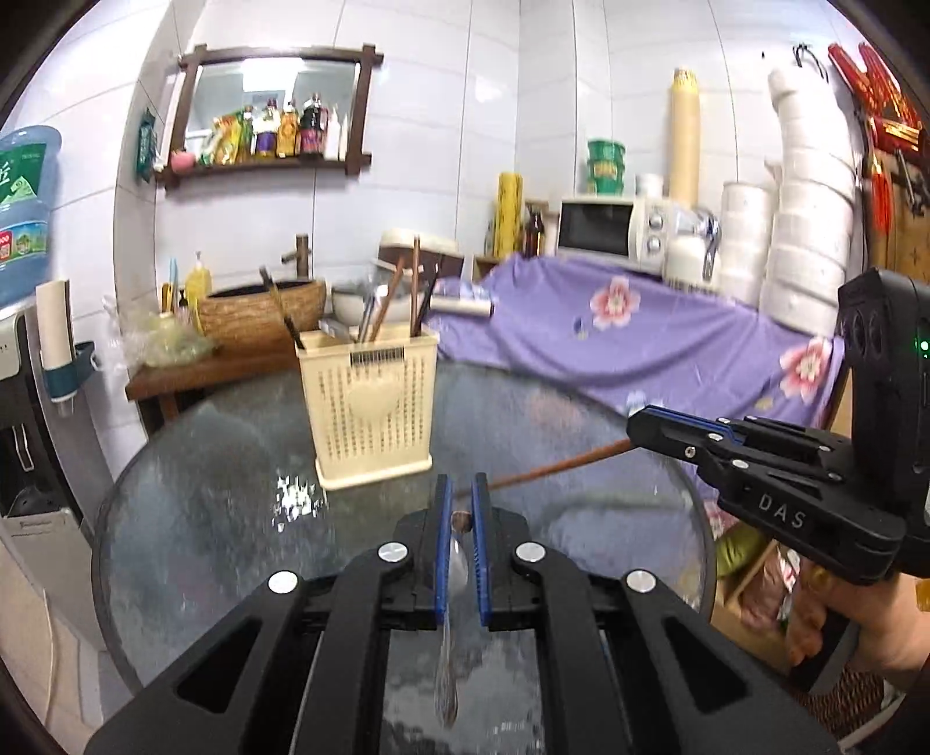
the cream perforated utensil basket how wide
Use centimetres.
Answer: roughly 13.1 cm
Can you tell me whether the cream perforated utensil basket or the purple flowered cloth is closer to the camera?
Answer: the cream perforated utensil basket
